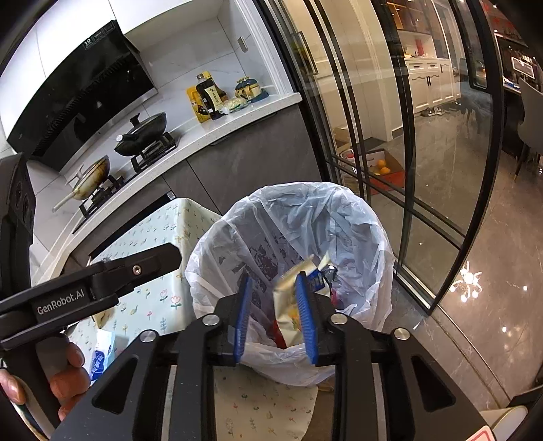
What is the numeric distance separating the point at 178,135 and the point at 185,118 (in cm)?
13.1

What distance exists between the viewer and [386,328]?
2.414ft

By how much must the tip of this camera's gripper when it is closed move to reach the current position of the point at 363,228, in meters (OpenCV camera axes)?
(0.112, -0.036, 0.119)

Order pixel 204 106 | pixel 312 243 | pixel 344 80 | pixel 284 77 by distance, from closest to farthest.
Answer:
pixel 312 243 < pixel 344 80 < pixel 284 77 < pixel 204 106

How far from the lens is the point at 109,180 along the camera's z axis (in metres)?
0.972

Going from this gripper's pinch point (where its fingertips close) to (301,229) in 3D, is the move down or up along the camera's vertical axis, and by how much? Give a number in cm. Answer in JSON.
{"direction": "up", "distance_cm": 3.5}

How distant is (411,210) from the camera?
0.591m

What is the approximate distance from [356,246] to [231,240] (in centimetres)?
19.3

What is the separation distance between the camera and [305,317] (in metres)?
0.087

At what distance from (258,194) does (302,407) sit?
0.400 metres

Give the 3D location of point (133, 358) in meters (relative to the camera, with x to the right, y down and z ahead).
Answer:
(-0.048, 0.045, 0.050)

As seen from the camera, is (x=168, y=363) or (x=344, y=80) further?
(x=344, y=80)

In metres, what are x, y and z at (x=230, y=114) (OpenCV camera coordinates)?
(-0.200, -0.541, 0.882)

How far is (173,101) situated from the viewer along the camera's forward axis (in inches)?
39.63

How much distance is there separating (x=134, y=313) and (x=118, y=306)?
6.6 cm

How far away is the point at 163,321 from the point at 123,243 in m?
0.367

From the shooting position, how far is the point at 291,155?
0.885 metres

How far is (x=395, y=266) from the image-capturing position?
0.859 m

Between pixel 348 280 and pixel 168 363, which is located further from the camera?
pixel 348 280

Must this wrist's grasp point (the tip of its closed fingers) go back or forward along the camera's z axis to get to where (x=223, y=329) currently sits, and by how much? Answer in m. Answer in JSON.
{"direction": "back", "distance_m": 0.056}

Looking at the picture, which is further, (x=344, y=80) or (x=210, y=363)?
(x=344, y=80)

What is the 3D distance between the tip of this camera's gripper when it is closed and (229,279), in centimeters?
21.9

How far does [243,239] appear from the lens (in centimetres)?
34.4

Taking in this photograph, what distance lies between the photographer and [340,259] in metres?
0.378

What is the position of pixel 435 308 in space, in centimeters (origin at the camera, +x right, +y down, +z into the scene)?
(68.8, 33.9, 64.5)

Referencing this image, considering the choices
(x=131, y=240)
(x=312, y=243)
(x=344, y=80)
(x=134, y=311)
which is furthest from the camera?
(x=344, y=80)

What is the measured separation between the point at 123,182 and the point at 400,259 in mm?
1316
